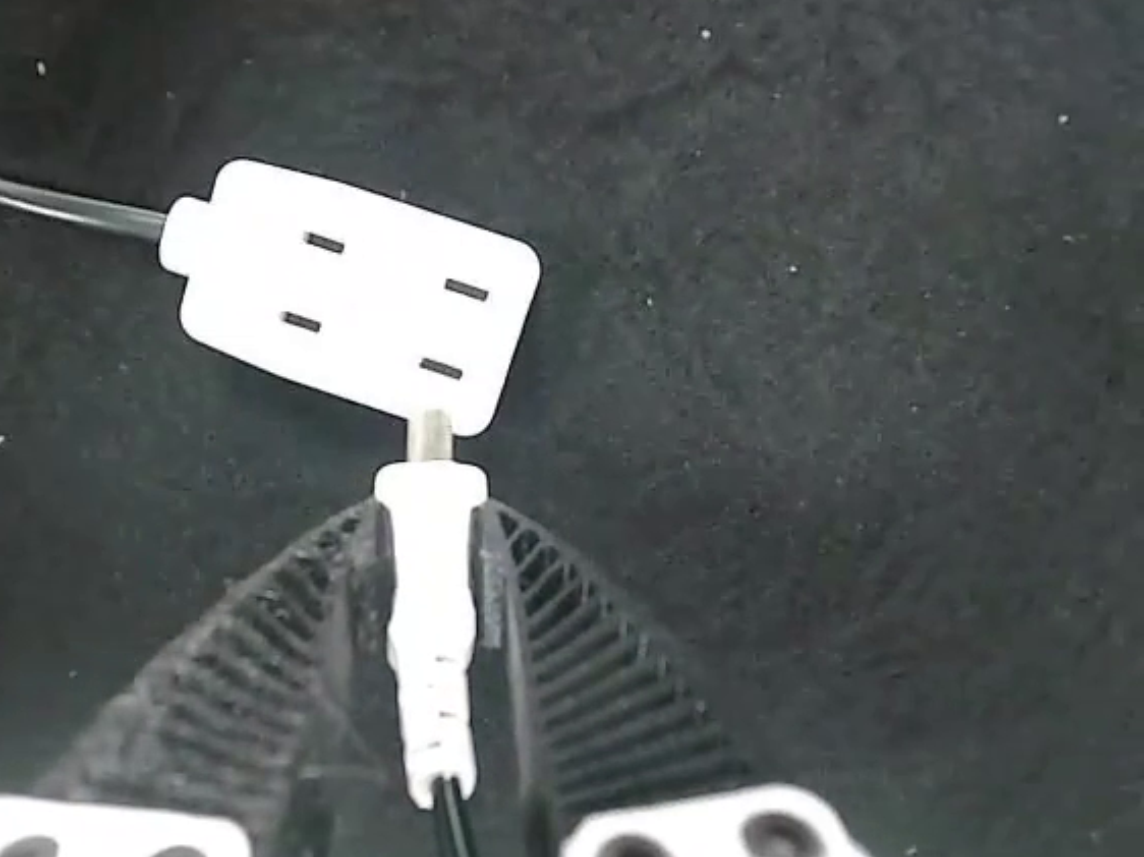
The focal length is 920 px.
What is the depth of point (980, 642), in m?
0.16
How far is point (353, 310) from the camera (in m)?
0.14
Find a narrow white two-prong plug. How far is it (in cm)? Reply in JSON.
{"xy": [432, 495], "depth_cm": 12.9}
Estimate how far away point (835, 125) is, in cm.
14.7
